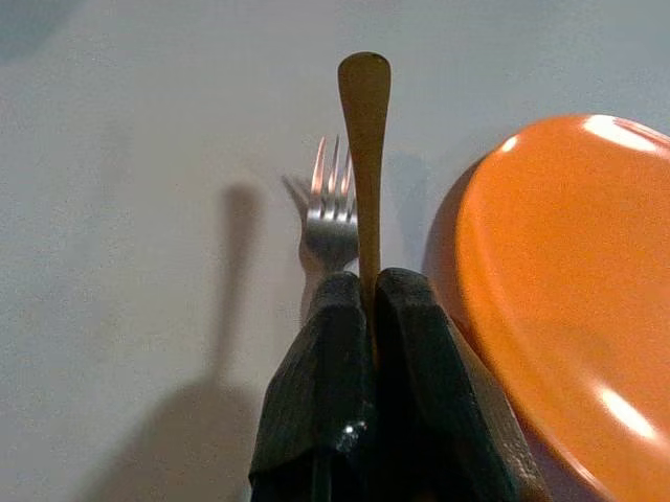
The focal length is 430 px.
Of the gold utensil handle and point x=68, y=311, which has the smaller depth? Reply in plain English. I'd say the gold utensil handle.
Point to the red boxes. I can't spot any red boxes.
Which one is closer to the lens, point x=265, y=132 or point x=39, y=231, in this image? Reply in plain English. Point x=39, y=231 is closer.
